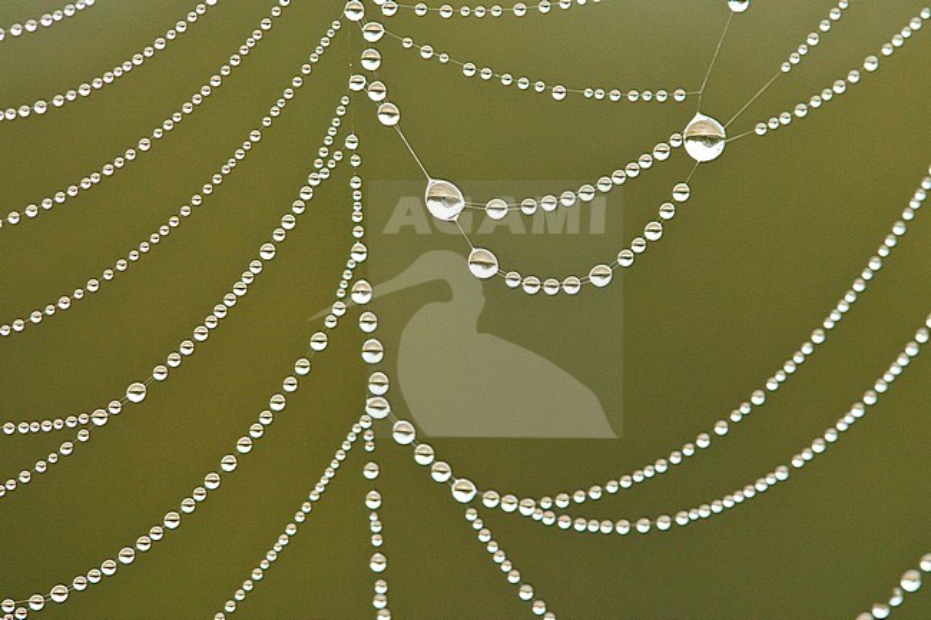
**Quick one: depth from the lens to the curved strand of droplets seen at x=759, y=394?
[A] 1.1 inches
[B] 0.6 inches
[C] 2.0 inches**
[C]

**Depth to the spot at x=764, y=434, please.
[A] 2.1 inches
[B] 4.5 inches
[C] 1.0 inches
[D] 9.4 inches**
[A]

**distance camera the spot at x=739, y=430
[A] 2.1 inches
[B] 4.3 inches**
[A]

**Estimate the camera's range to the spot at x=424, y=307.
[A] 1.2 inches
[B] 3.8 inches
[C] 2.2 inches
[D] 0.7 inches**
[C]

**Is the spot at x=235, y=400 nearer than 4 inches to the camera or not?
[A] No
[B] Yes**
[B]

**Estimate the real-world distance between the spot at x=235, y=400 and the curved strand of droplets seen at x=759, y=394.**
0.9 inches

